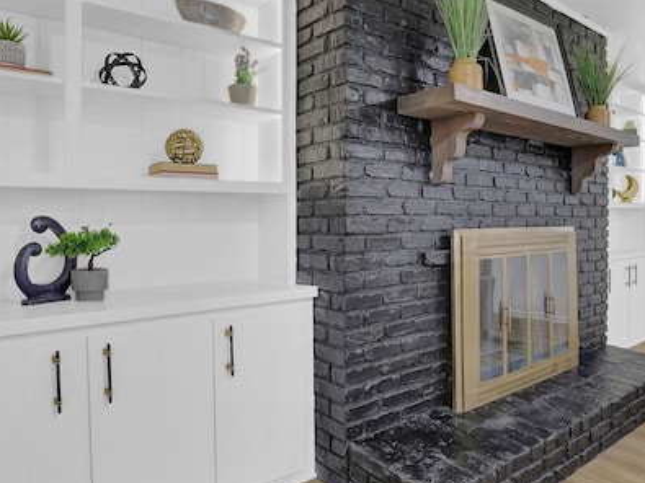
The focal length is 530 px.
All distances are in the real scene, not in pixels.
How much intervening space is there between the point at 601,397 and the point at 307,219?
172 centimetres

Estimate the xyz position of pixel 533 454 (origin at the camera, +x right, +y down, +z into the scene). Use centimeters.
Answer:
(83, 84, 213)

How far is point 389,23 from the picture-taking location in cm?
229

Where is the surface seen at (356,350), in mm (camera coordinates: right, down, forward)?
(140, 451, 2212)

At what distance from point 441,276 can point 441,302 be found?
12 cm

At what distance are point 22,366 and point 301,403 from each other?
1118mm

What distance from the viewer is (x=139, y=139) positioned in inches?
86.8

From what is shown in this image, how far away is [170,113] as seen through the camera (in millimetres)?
2258

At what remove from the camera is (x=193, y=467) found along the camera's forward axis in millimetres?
1952

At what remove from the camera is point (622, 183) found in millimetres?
5172

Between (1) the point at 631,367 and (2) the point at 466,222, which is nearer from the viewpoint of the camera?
(2) the point at 466,222

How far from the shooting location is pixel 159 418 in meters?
1.86

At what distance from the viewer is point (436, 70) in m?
2.50

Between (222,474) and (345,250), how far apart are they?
0.98 meters

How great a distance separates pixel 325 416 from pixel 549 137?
6.32 feet

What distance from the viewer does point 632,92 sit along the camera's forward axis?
5084 mm

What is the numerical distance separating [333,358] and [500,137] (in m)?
1.51

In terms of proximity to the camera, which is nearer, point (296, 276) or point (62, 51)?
point (62, 51)

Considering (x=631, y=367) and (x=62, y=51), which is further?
(x=631, y=367)

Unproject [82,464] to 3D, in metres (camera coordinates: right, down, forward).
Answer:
(-0.78, 0.72, 1.70)

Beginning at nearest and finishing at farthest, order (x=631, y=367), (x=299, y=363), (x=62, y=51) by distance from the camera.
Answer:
(x=62, y=51), (x=299, y=363), (x=631, y=367)

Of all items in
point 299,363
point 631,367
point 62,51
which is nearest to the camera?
point 62,51

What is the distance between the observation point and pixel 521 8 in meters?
2.96
